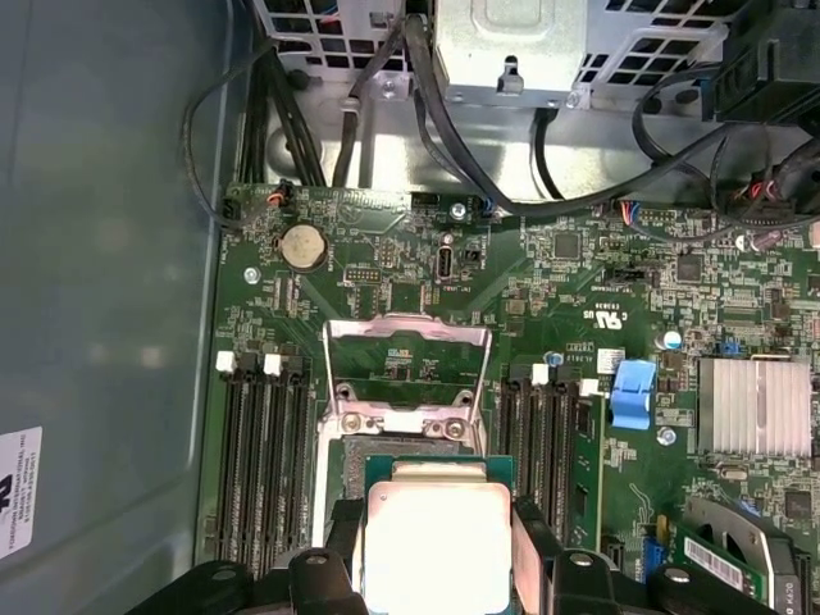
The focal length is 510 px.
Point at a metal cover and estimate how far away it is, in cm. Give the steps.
Pixel: (756, 402)
Opposite edges: (700, 406), (810, 408)
Span in pixels = √((810 - 700)² + (408 - 406)²) = 110 px
Real span ≈ 4.5 cm
Distance from the camera = focal length × real span / span in pixels = 510 × 4.5 / 110 = 20.9 cm
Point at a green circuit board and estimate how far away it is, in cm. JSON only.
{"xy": [587, 291], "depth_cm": 23.7}
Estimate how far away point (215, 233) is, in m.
0.235
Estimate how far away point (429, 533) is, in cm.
14.5
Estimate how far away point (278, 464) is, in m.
0.228
